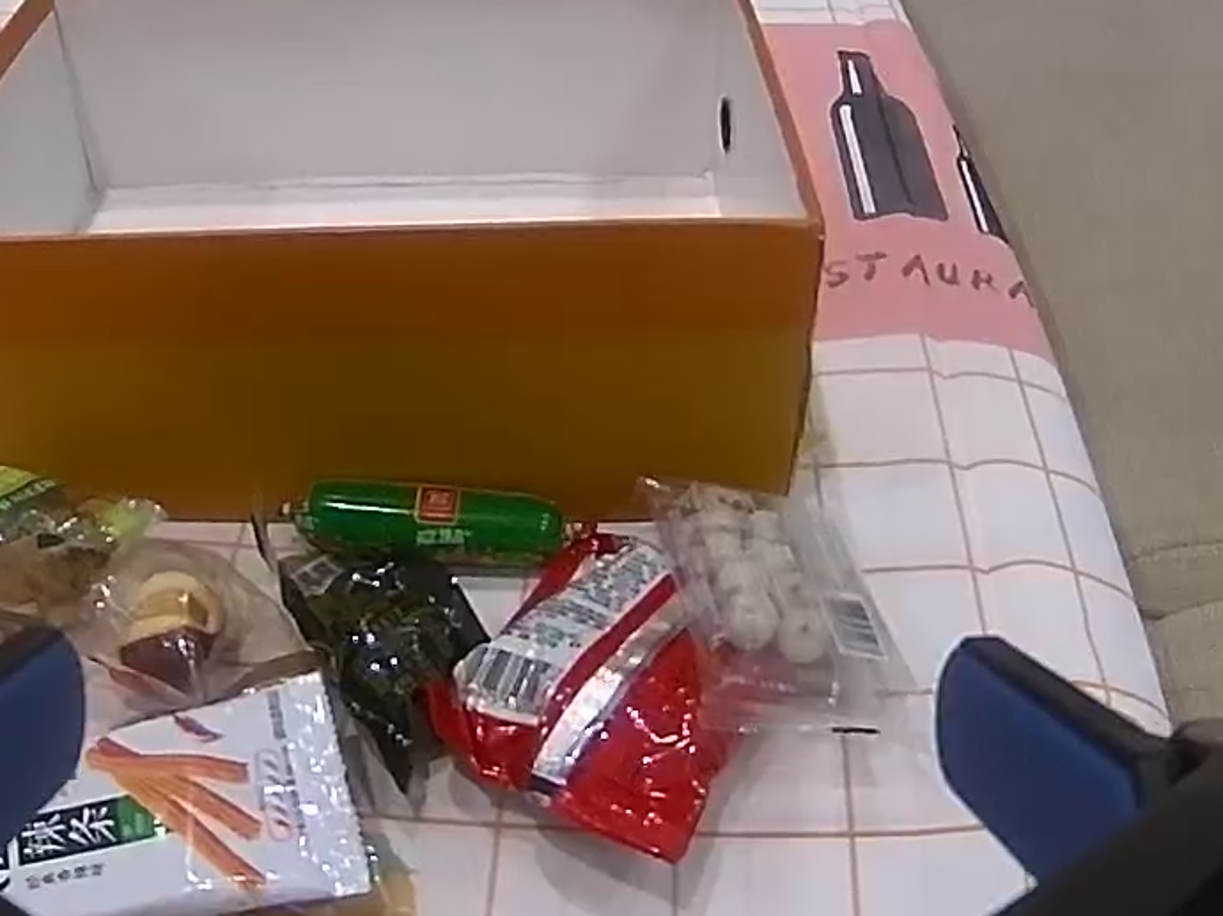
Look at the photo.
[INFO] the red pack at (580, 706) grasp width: 0.066 metres
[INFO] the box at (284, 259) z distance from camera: 0.370 metres
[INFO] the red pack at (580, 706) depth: 0.333 metres
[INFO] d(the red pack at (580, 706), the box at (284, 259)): 0.147 metres
